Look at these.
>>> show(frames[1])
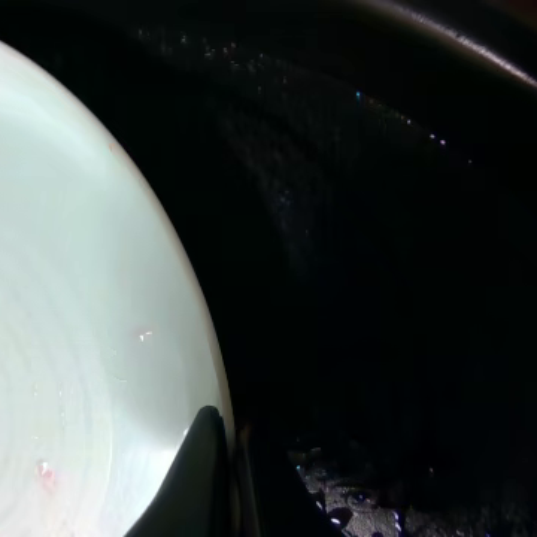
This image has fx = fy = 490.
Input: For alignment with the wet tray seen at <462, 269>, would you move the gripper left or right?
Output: right
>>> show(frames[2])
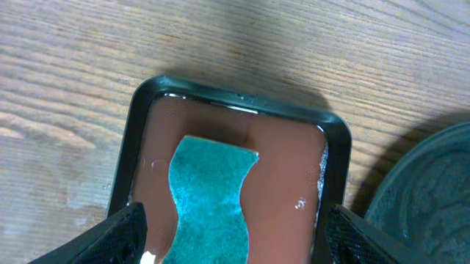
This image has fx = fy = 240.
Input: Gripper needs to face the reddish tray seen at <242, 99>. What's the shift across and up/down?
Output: 0.5 centimetres right, 0.5 centimetres up
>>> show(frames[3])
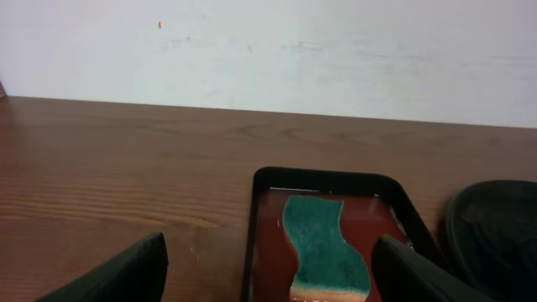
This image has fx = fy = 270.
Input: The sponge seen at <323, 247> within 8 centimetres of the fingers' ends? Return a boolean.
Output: false
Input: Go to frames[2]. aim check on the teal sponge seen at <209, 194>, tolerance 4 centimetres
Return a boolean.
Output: false
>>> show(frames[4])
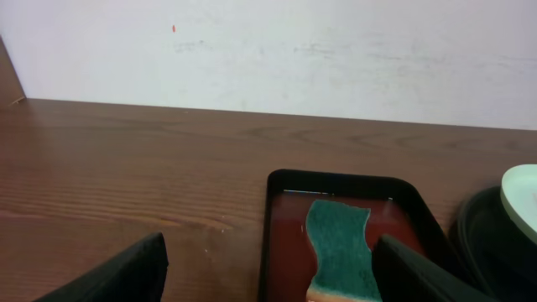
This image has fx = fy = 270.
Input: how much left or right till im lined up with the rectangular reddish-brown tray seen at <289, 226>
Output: 2.2 centimetres right
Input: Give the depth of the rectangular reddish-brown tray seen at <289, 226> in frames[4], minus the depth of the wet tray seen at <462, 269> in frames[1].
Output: 22.6 centimetres
